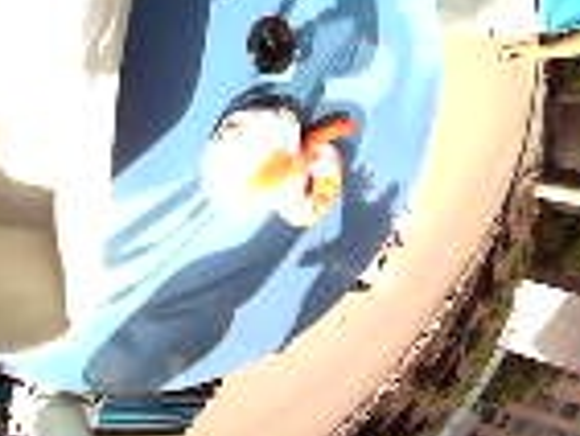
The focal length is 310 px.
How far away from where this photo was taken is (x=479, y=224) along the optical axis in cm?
462.4

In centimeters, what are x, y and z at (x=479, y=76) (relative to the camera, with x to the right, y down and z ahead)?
(212.2, -127.0, 296.3)

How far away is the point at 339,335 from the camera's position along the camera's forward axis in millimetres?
2547

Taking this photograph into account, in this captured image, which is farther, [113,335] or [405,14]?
[405,14]

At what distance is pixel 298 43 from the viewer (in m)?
0.358

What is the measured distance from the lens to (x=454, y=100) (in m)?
2.594

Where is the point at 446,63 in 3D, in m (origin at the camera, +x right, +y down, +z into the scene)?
(1.361, -1.115, 2.299)

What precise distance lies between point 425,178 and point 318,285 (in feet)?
7.429

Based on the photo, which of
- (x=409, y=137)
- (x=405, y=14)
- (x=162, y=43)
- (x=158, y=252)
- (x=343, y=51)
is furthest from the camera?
(x=409, y=137)

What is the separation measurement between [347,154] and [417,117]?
0.246 metres

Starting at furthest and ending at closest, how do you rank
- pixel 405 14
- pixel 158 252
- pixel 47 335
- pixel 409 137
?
1. pixel 409 137
2. pixel 405 14
3. pixel 158 252
4. pixel 47 335

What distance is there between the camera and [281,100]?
1.238 feet

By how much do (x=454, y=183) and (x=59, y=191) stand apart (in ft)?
11.411

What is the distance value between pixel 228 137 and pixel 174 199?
99 mm

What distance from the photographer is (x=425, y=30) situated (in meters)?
0.572

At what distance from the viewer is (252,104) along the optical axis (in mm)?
350

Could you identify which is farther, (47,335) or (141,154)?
(141,154)

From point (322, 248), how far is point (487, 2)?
800 mm

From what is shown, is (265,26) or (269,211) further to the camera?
(269,211)

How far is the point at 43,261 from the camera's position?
0.206 meters

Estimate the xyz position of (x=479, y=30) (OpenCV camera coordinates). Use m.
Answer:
(0.614, -0.482, 0.780)

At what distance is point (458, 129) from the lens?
2832 mm

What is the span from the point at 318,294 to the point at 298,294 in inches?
2.45
